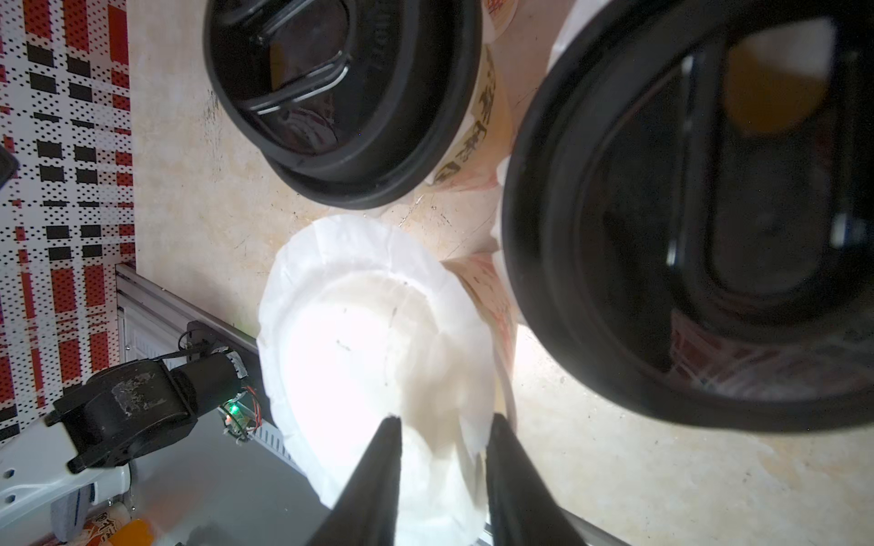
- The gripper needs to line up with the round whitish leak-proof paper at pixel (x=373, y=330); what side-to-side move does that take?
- left: 24mm
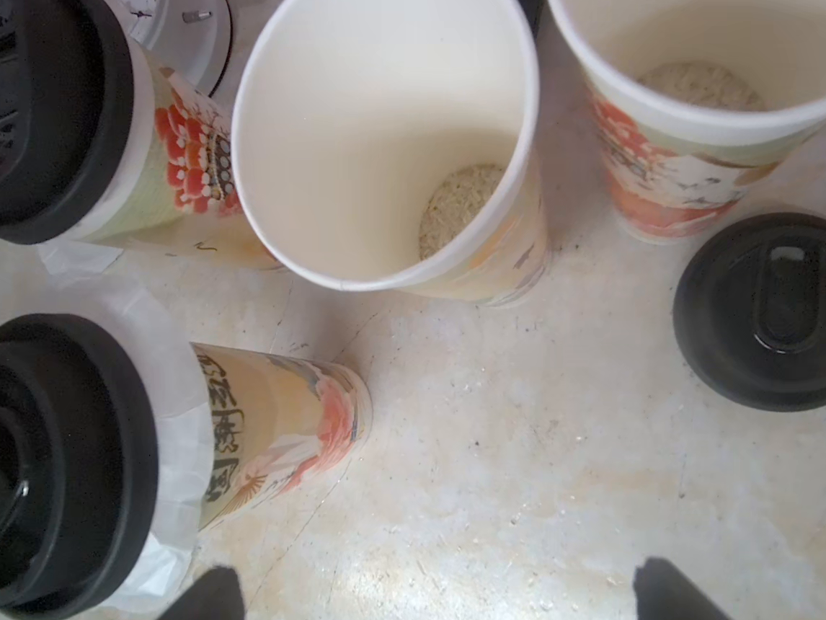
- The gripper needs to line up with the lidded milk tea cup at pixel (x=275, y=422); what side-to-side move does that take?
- left: 69mm
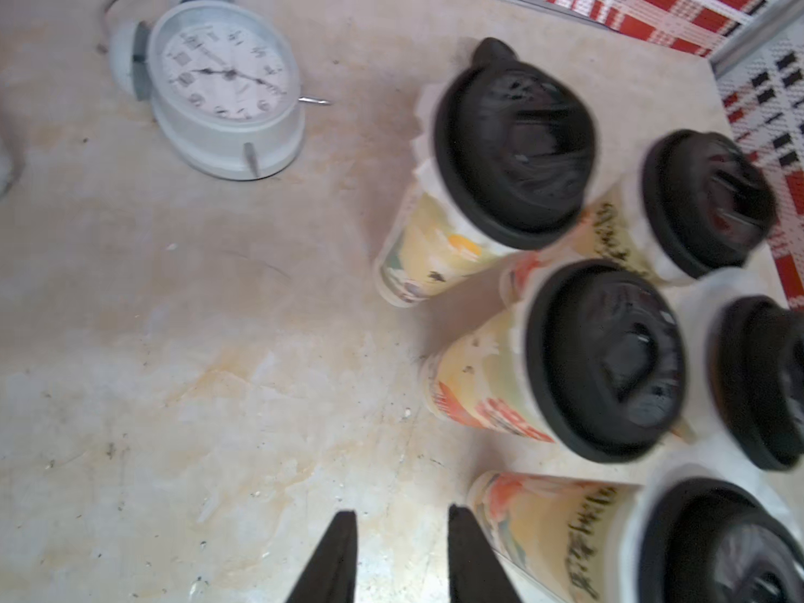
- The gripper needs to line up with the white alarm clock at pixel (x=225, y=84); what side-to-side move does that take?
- left: 132mm
